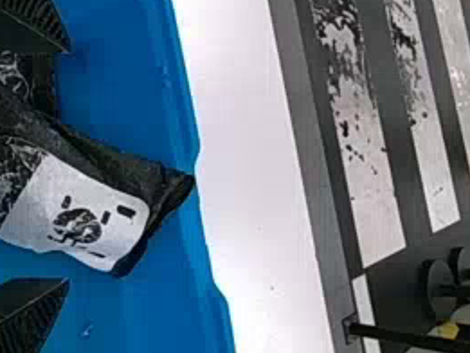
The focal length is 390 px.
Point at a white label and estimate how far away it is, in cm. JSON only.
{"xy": [76, 217], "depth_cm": 20.3}
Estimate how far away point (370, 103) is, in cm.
197.2
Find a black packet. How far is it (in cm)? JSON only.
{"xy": [22, 182], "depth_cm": 19.0}
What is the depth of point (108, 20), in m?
0.246
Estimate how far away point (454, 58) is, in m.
2.801
